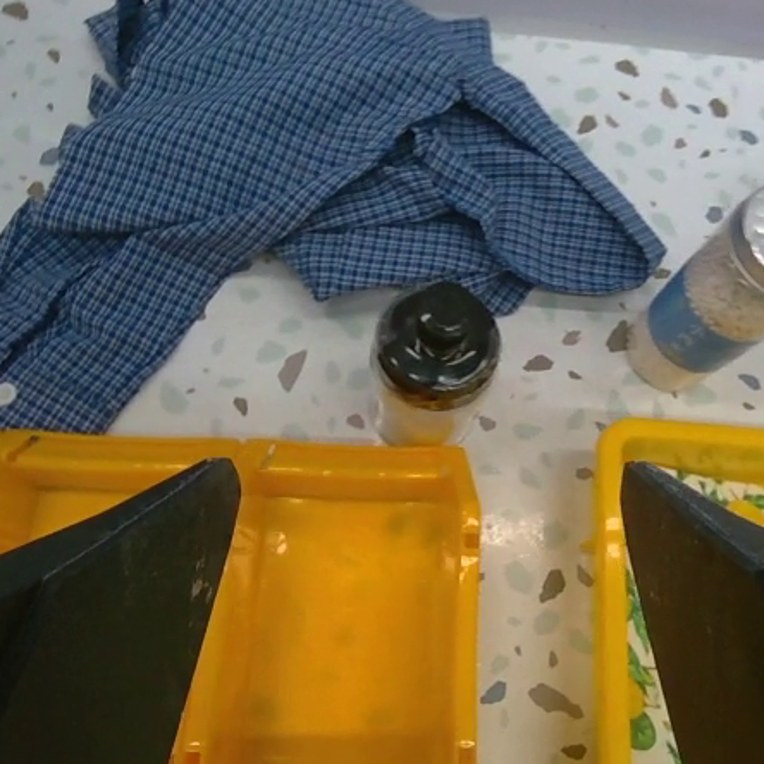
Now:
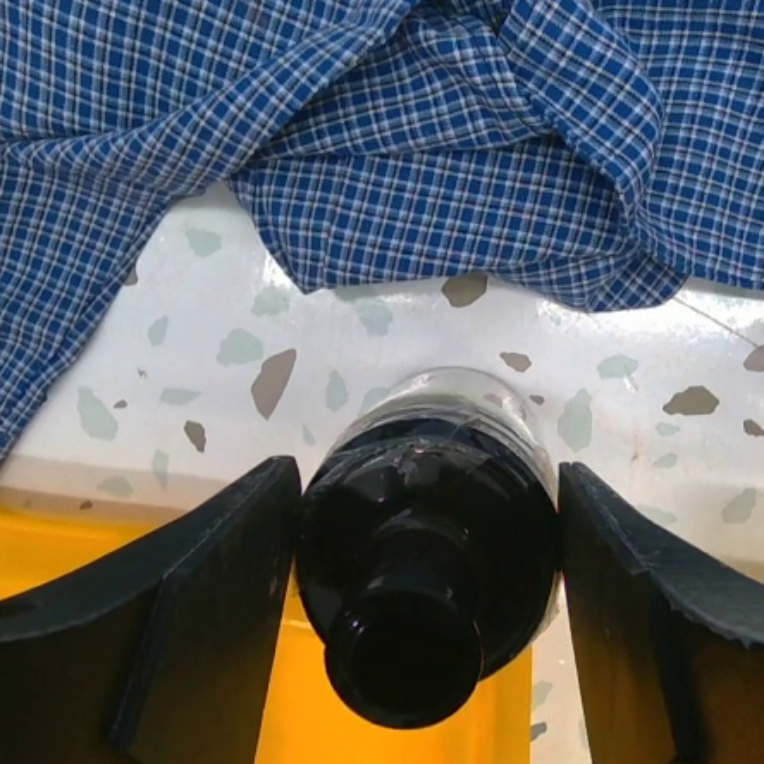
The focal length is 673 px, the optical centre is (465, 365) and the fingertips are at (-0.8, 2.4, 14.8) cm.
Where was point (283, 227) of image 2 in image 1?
[312, 263]
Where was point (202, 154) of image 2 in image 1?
[268, 229]
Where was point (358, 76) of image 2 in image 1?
[352, 192]
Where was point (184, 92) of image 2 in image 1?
[257, 201]
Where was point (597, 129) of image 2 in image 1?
[470, 203]
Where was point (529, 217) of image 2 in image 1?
[440, 252]
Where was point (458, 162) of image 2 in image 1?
[402, 230]
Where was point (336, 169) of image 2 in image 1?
[339, 236]
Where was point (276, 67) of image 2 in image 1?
[312, 184]
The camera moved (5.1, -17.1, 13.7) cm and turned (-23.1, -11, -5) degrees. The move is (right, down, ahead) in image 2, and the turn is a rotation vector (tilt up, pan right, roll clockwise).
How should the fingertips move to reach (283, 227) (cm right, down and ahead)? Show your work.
Match in image 1: (312, 263)
Lens distortion: small
Corrected for the turn = (312, 263) rotated by (23.1, 11, 5) degrees = (455, -54)
Disparity in y = -54 - 227 = -281 px
Pixels from centre = -54 - 365 = -419 px
Depth = (focal length × move down - pixels from centre × move ahead) / disparity = (673 × (-17.1) - (-419) × 13.7) / (-281) = (-11508.3 - (-5740.3)) / (-281) = -5768 / (-281) = 20.5 cm
Right of the camera = (x - centre x) × depth / focal length = (283 - 465) × 20.5 / 673 = -5.5 cm
Down from the camera = (y - centre y) × depth / focal length = (227 - 365) × 20.5 / 673 = -4.2 cm
Offset = (right, down, depth) - fingertips = (-5.5, -4.2, 20.5) - (-0.8, 2.4, 14.8) = (-4.7, -6.6, 5.7) cm
If I closed now, would that point be between the fingertips? no
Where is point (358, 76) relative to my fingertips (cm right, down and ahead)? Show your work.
Match in image 1: (352, 192)
Lens distortion: small
Corrected for the turn = (352, 192) rotated by (23.1, 11, 5) degrees = (506, -153)
Disparity in y = -153 - 76 = -229 px
Pixels from centre = -153 - 365 = -518 px
Depth = (focal length × move down - pixels from centre × move ahead) / disparity = (673 × (-17.1) - (-518) × 13.7) / (-229) = (-11508.3 - (-7096.6)) / (-229) = -4411.7 / (-229) = 19.3 cm
Right of the camera = (x - centre x) × depth / focal length = (358 - 465) × 19.3 / 673 = -3.1 cm
Down from the camera = (y - centre y) × depth / focal length = (76 - 365) × 19.3 / 673 = -8.3 cm
Offset = (right, down, depth) - fingertips = (-3.1, -8.3, 19.3) - (-0.8, 2.4, 14.8) = (-2.3, -10.7, 4.5) cm
If I closed now, would that point be between the fingertips? no
